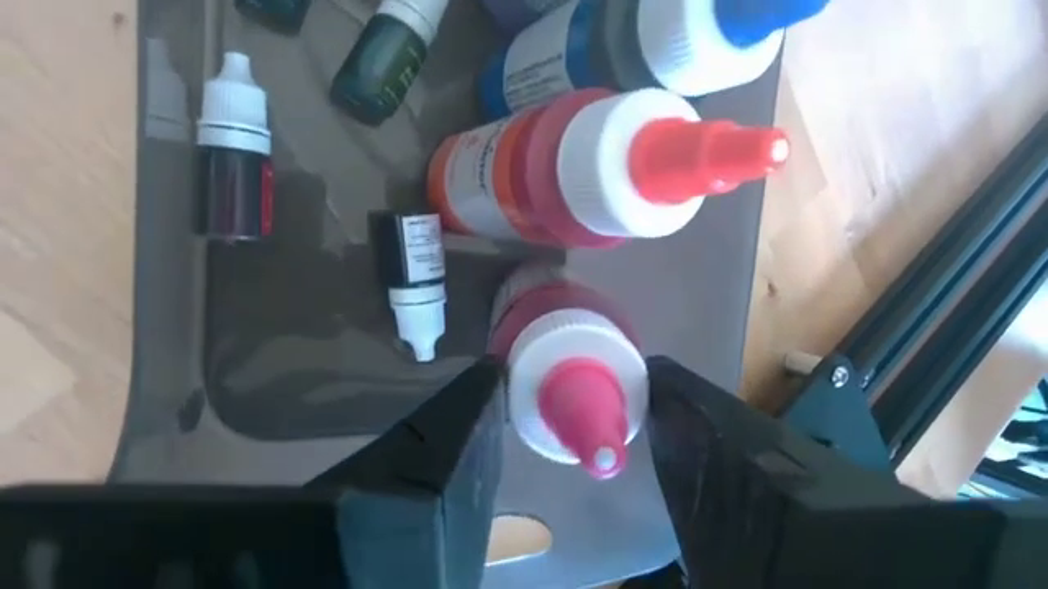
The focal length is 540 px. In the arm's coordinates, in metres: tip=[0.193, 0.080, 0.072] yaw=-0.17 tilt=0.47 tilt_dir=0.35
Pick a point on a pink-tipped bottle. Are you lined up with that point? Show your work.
Pink-tipped bottle: pixel (564, 385)
Going straight down, the gripper lands at: (574, 383)
Gap right in the picture ≈ -0.010 m
Gap up in the picture ≈ 0.004 m
Picture right, in the arm's axes = (cos(yaw), sin(yaw)) = (cos(-0.17), sin(-0.17)) = (0.986, -0.169)
Picture up, in the arm's axes = (-sin(yaw), cos(yaw)) = (0.169, 0.986)
Move = gap right · picture right + gap up · picture up = -0.010 · (0.986, -0.169) + 0.004 · (0.169, 0.986) = (-0.009, 0.006) m
Target = tip + move = (0.193, 0.080) + (-0.009, 0.006) = (0.184, 0.086) m
Length of the move = √((-0.009)² + 0.006²) = 0.011 m
Lined up (within 0.02 m)? 0.011 < 0.02, so yes
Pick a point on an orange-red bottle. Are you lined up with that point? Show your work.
Orange-red bottle: pixel (572, 164)
Going straight down, the gripper lands at: (574, 383)
Gap right in the picture ≈ -0.004 m
Gap up in the picture ≈ 0.043 m
Picture right, in the arm's axes = (cos(yaw), sin(yaw)) = (cos(-0.17), sin(-0.17)) = (0.986, -0.169)
Picture up, in the arm's axes = (-sin(yaw), cos(yaw)) = (0.169, 0.986)
Move = gap right · picture right + gap up · picture up = -0.004 · (0.986, -0.169) + 0.043 · (0.169, 0.986) = (0.003, 0.043) m
Target = tip + move = (0.193, 0.080) + (0.003, 0.043) = (0.196, 0.123) m
Length of the move = √(0.003² + 0.043²) = 0.043 m
Lined up (within 0.02 m)? 0.043 ≥ 0.02, so no
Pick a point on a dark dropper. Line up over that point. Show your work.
Dark dropper: pixel (416, 287)
Going straight down, the gripper lands at: (574, 383)
Gap right in the picture ≈ -0.017 m
Gap up in the picture ≈ 0.013 m
Picture right, in the arm's axes = (cos(yaw), sin(yaw)) = (cos(-0.17), sin(-0.17)) = (0.986, -0.169)
Picture up, in the arm's axes = (-sin(yaw), cos(yaw)) = (0.169, 0.986)
Move = gap right · picture right + gap up · picture up = -0.017 · (0.986, -0.169) + 0.013 · (0.169, 0.986) = (-0.015, 0.016) m
Target = tip + move = (0.193, 0.080) + (-0.015, 0.016) = (0.178, 0.096) m
Length of the move = √((-0.015)² + 0.016²) = 0.022 m
Lined up before the move (within 0.02 m)? 0.022 ≥ 0.02, so no
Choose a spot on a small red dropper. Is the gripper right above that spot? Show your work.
Small red dropper: pixel (234, 156)
Going straight down, the gripper lands at: (574, 383)
Gap right in the picture ≈ -0.063 m
Gap up in the picture ≈ 0.049 m
Picture right, in the arm's axes = (cos(yaw), sin(yaw)) = (cos(-0.17), sin(-0.17)) = (0.986, -0.169)
Picture up, in the arm's axes = (-sin(yaw), cos(yaw)) = (0.169, 0.986)
Move = gap right · picture right + gap up · picture up = -0.063 · (0.986, -0.169) + 0.049 · (0.169, 0.986) = (-0.054, 0.059) m
Target = tip + move = (0.193, 0.080) + (-0.054, 0.059) = (0.139, 0.139) m
Length of the move = √((-0.054)² + 0.059²) = 0.080 m
Lined up (within 0.02 m)? 0.080 ≥ 0.02, so no
